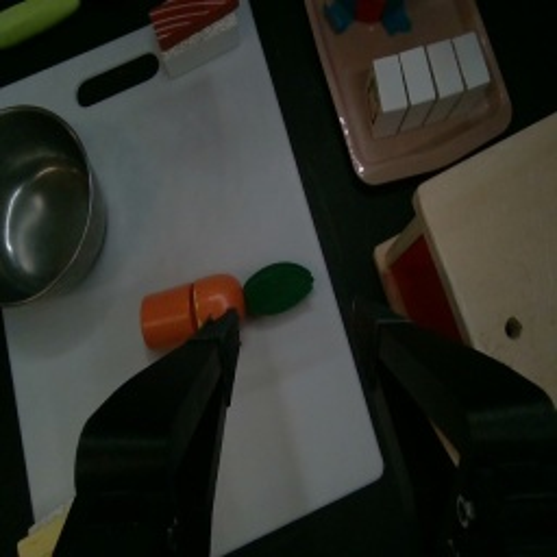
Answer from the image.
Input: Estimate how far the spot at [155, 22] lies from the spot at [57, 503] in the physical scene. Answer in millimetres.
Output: around 304 millimetres
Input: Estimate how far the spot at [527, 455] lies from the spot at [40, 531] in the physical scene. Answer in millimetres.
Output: around 294 millimetres
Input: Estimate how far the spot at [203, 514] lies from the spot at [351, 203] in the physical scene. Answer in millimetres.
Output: around 239 millimetres
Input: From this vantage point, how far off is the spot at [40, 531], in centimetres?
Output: around 23.6 centimetres
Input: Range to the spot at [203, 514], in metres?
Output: around 0.100 metres
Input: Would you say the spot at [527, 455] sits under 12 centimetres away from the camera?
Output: yes
